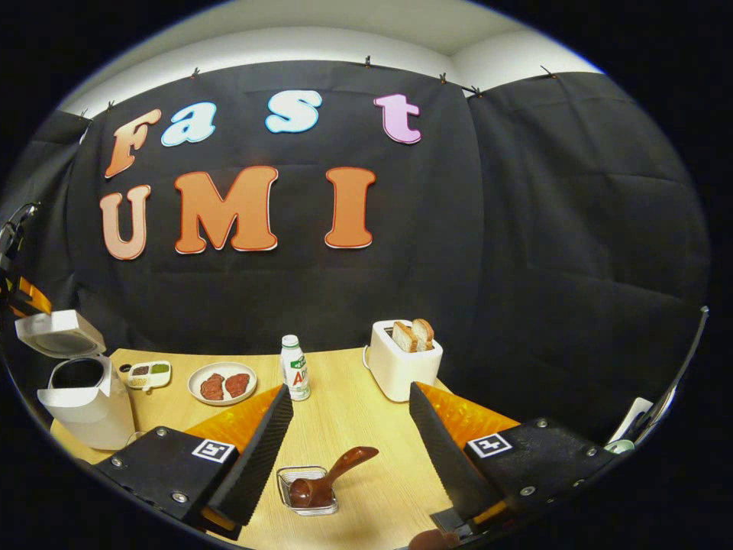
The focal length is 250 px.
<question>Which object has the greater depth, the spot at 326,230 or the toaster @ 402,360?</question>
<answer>the spot at 326,230</answer>
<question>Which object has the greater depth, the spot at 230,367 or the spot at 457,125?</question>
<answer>the spot at 457,125</answer>
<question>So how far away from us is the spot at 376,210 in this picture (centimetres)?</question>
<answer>around 78.3 cm</answer>
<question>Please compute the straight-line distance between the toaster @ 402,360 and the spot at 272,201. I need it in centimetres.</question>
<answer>around 62.4 cm</answer>
